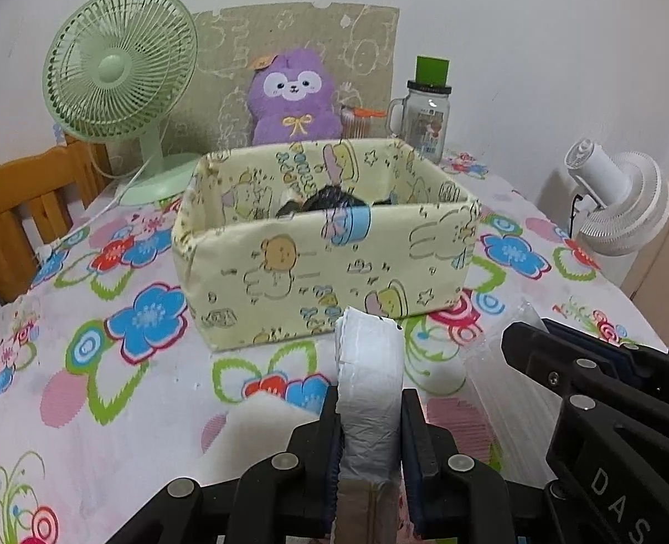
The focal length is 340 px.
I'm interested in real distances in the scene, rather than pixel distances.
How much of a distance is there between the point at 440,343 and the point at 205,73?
0.581 meters

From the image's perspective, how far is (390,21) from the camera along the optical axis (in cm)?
49.4

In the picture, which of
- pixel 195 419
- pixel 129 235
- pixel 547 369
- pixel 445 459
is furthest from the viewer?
pixel 129 235

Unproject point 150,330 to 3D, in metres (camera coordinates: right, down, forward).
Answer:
(-0.152, 0.044, 0.248)

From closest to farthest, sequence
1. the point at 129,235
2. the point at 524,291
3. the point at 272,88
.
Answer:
the point at 524,291 < the point at 129,235 < the point at 272,88

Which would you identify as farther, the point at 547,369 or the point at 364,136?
the point at 364,136

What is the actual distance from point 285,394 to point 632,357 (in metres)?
0.190

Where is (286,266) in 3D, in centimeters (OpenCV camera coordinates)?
(-2.8, -0.3, 19.8)

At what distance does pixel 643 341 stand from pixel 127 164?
846 mm

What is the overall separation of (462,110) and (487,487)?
717 mm

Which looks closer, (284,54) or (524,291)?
(524,291)

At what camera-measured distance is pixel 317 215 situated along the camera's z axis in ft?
0.605

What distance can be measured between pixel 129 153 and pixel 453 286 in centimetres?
63.9

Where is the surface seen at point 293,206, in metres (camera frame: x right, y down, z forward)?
(-0.035, -0.054, 0.279)

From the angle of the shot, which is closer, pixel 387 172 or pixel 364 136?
pixel 387 172

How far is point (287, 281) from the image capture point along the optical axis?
0.204 metres

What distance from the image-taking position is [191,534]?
0.050m

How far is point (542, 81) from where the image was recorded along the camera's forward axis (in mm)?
578

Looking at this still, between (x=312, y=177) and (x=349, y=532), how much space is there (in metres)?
0.296

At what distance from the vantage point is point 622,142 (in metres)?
0.679

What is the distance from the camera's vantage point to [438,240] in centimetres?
21.3

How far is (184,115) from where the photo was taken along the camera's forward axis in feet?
1.781

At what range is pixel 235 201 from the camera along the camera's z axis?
31.3 cm
